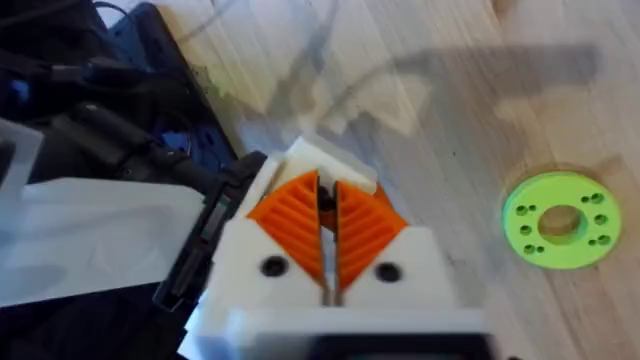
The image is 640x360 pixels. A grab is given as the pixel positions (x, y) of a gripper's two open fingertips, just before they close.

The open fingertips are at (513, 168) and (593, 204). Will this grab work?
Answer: No

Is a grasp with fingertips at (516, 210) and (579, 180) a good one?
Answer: No

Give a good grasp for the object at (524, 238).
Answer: [[498, 247], [556, 219]]

